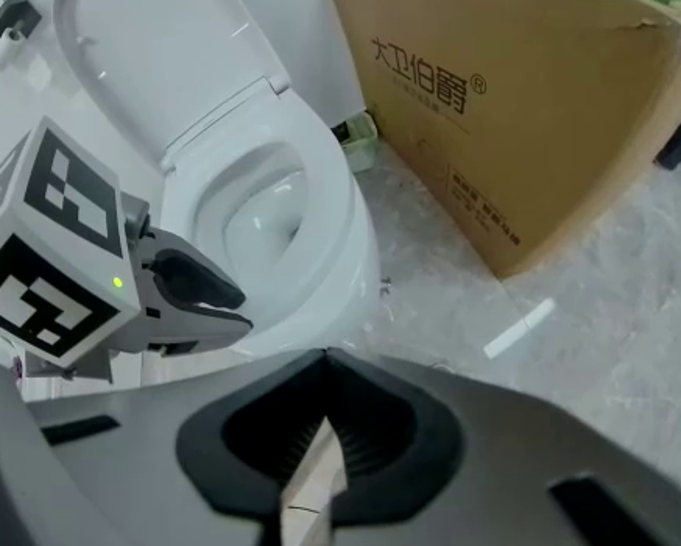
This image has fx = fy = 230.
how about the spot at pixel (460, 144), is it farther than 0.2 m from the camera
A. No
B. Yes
B
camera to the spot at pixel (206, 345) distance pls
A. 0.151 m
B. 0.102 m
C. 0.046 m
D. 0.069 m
A
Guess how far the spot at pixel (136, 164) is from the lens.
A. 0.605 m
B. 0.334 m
A
